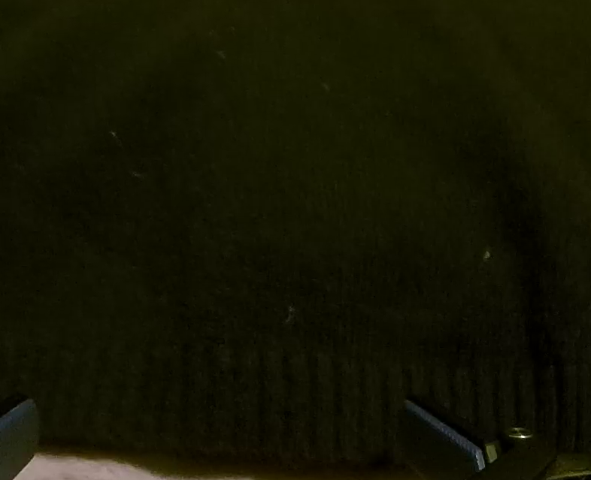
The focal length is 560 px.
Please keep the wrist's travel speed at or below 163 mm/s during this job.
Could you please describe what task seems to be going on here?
The gripper seems to be handling a garment, perhaps to pick it up or fold it.
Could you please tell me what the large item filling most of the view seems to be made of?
Knitted fabric
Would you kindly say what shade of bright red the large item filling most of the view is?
It isn't red; it's very dark, nearly black.
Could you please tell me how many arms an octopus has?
Eight arms
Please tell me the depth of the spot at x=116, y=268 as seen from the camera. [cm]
18.5 centimeters
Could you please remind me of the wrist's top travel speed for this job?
163 mm/s
